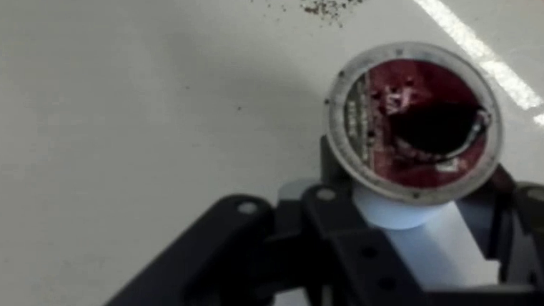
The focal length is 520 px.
point 267,13 camera range: 22.6 centimeters.
camera range to the coffee pod @ 414,120: 14.5 centimeters.
viewer distance to point 251,146: 19.9 centimeters.
